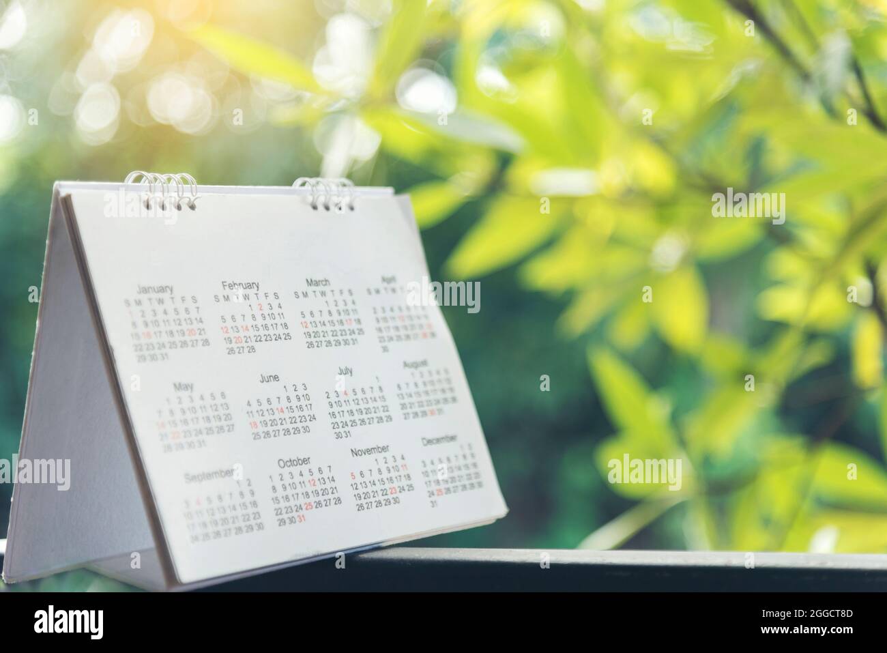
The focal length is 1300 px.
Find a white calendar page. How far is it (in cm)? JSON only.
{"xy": [284, 377], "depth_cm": 63.0}
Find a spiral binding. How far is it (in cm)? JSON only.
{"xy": [166, 188], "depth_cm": 63.2}
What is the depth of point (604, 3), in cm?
76.1
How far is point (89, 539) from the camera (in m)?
0.642
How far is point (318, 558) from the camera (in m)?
0.610
